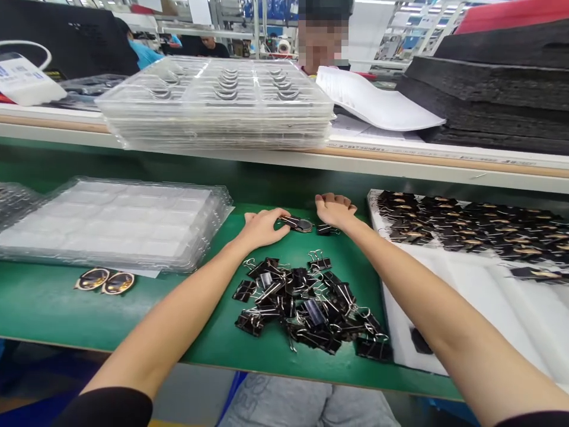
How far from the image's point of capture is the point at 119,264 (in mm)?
322

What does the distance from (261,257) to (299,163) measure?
24.5 centimetres

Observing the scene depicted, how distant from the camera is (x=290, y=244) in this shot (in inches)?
16.00

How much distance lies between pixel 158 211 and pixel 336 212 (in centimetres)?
37.8

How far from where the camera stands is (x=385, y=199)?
464 millimetres

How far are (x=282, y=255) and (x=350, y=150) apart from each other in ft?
0.912

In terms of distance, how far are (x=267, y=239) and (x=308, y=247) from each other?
0.322 ft

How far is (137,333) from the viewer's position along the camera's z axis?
221 millimetres

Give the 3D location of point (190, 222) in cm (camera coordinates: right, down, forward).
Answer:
(-19.0, 2.5, 37.4)

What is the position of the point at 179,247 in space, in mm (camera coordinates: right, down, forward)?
(-190, 81, 334)

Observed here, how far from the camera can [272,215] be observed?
1.274 ft

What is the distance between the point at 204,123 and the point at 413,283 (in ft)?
1.129

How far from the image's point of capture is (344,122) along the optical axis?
1.073 ft

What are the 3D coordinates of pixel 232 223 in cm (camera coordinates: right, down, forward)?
(-12.5, 3.1, 44.3)

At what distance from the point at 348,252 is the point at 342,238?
0.140ft

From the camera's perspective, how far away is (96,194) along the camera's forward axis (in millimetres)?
406

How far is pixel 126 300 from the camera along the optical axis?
305 millimetres

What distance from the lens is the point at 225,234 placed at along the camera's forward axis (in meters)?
0.419
